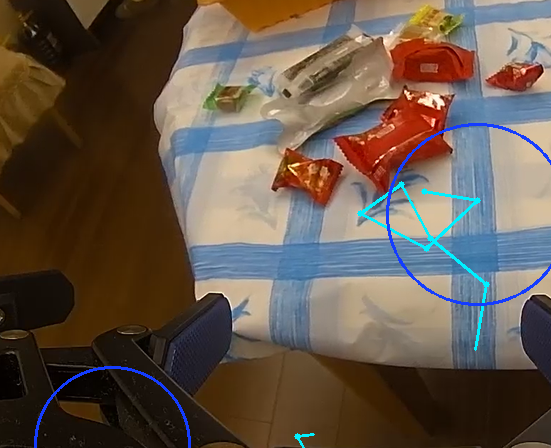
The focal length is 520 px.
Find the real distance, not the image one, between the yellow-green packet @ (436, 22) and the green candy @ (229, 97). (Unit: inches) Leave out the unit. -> 7.4
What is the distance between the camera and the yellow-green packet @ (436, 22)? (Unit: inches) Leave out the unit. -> 16.1
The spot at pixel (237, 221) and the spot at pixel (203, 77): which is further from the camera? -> spot at pixel (203, 77)
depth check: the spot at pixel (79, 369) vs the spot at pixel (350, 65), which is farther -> spot at pixel (350, 65)
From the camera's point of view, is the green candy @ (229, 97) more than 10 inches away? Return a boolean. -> True
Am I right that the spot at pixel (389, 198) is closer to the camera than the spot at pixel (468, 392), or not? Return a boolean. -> True
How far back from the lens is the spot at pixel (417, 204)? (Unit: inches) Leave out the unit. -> 13.3
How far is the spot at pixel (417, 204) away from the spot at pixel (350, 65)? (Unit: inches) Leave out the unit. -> 5.4
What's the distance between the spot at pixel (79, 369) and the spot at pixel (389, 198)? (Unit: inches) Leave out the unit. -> 11.3
